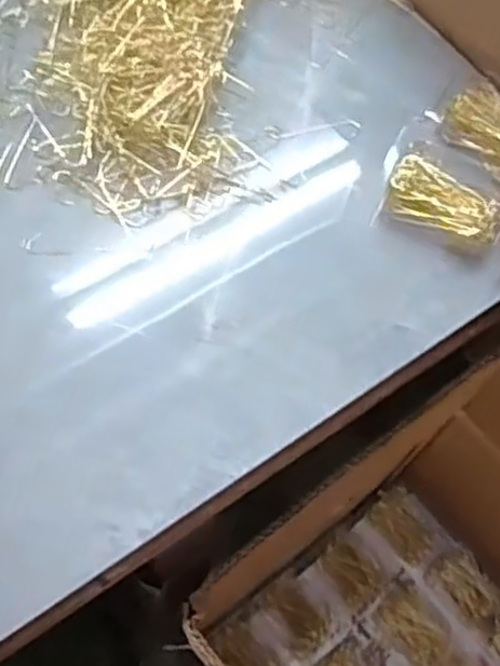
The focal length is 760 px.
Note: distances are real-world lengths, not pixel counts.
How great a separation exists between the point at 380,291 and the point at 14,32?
31.3 cm

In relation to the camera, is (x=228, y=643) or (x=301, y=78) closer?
(x=301, y=78)

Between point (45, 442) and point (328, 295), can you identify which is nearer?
point (45, 442)

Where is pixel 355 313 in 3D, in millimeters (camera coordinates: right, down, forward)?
(64, -11, 466)

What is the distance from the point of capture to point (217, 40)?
1.675 ft

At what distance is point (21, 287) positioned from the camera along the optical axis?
44.6 centimetres

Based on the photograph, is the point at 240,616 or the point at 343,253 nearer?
the point at 343,253

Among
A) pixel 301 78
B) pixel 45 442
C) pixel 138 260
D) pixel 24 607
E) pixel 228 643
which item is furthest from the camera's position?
pixel 228 643

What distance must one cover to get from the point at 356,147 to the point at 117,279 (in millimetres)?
186

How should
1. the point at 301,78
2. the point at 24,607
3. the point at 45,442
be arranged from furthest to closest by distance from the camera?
the point at 301,78
the point at 45,442
the point at 24,607

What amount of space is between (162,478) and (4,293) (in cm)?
14.5

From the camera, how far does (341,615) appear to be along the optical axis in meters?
0.754

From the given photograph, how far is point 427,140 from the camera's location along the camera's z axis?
508 mm

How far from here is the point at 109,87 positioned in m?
0.487

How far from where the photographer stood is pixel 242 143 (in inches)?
20.20

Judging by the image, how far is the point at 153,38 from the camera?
50.4 centimetres

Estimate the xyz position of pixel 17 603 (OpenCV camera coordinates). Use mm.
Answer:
(-115, 134, 367)

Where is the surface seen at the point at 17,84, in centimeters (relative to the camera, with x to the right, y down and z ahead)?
(-15.6, -16.6, 51.7)

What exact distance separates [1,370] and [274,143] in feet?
0.770

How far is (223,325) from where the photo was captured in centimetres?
45.5

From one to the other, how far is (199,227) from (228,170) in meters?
0.049

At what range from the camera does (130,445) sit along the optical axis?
41.3cm

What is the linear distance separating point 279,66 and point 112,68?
125mm
